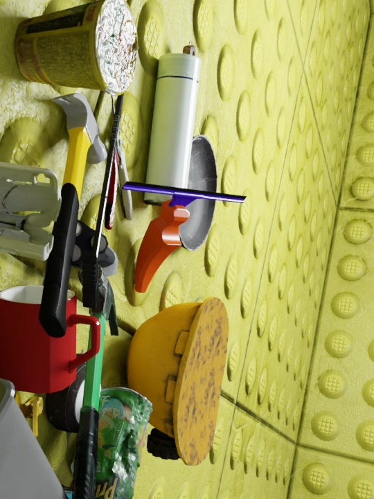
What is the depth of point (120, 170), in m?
0.872
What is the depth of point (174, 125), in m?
0.949
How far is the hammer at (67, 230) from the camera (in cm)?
68.1
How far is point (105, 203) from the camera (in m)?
0.747
